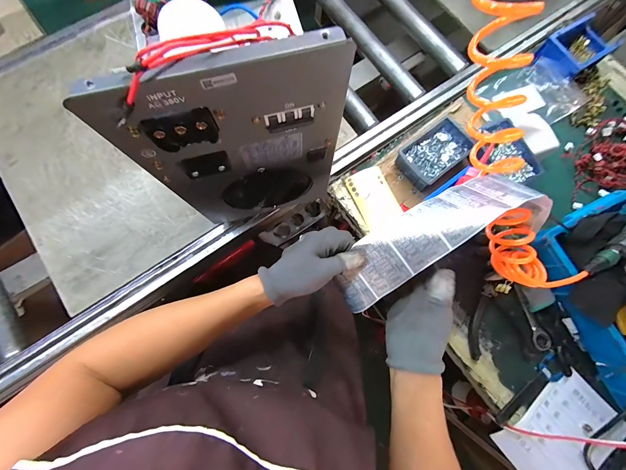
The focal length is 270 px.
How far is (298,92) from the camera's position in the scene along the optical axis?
0.843 ft

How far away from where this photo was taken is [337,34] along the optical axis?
0.217 meters

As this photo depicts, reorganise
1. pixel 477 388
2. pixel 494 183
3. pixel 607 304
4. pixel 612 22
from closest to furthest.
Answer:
pixel 494 183 → pixel 607 304 → pixel 477 388 → pixel 612 22

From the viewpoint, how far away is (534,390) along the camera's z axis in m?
0.504

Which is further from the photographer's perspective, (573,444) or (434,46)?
(434,46)

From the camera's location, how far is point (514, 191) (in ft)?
1.229

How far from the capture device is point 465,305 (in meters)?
0.532

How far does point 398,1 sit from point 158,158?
2.663 ft

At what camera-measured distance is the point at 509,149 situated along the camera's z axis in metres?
0.573

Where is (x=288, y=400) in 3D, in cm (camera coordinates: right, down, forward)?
(-2.2, 14.6, 24.2)

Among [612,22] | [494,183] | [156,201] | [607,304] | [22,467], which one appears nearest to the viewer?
[22,467]

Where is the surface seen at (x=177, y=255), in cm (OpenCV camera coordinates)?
(-28.0, 4.2, 56.8)

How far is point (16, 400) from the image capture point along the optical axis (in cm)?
23.5

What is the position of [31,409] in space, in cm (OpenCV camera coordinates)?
(-23.7, 14.7, 23.1)

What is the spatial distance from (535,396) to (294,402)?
0.523m

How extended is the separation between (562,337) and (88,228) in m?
0.972

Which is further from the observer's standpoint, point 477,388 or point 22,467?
point 477,388

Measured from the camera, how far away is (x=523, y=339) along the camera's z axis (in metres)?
0.514

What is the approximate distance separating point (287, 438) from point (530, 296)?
540mm

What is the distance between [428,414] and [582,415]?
0.431 meters

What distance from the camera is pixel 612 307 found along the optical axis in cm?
44.8

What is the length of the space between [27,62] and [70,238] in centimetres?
45.8

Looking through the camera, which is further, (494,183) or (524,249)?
(524,249)
